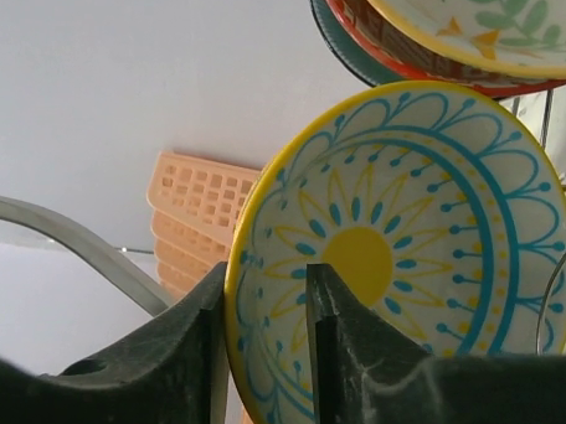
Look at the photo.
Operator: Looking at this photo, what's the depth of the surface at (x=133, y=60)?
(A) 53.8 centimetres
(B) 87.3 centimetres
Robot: (A) 53.8 centimetres
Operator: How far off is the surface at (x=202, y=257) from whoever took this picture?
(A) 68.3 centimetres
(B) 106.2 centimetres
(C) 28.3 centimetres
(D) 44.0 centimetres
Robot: (A) 68.3 centimetres
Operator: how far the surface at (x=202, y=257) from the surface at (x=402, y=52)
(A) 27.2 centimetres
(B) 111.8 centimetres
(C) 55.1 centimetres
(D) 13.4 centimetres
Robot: (C) 55.1 centimetres
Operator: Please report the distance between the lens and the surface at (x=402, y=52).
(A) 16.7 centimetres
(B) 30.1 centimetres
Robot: (A) 16.7 centimetres
